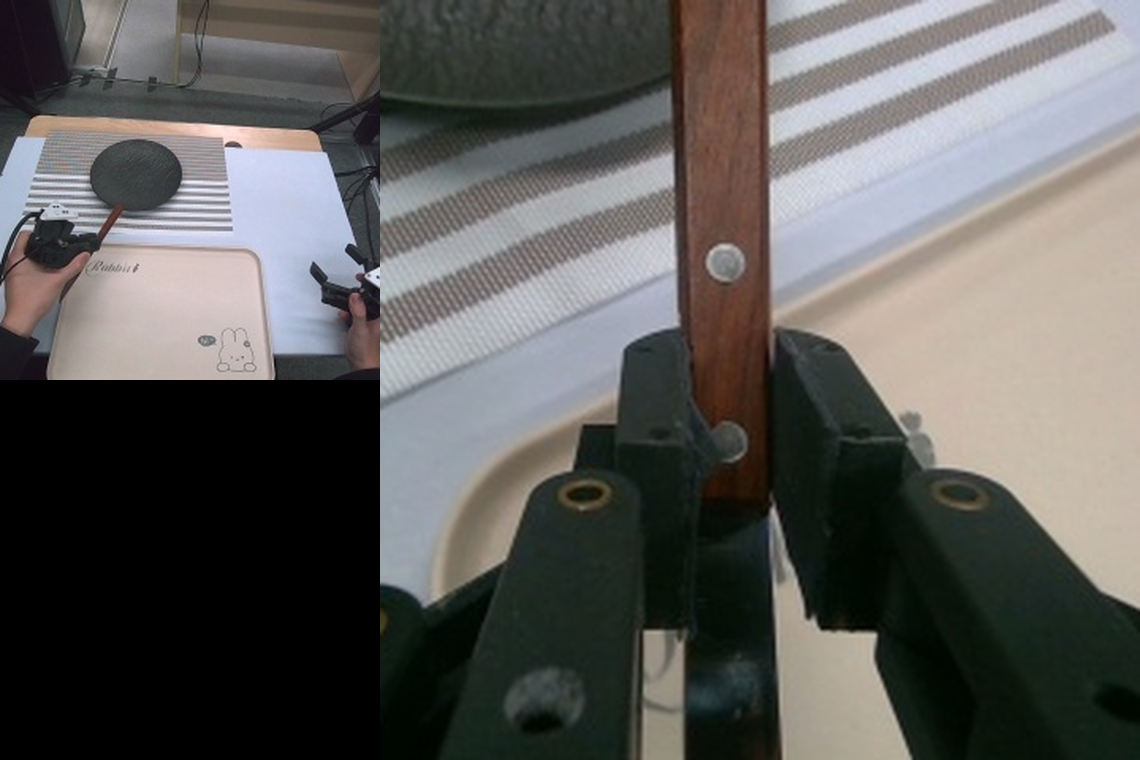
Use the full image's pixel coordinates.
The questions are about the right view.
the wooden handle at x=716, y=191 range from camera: 100 millimetres
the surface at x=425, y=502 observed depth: 148 millimetres
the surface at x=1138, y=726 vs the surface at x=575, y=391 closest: The surface at x=1138, y=726
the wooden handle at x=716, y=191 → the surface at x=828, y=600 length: 58 millimetres
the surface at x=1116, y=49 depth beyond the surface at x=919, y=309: 88 millimetres
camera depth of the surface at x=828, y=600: 82 millimetres
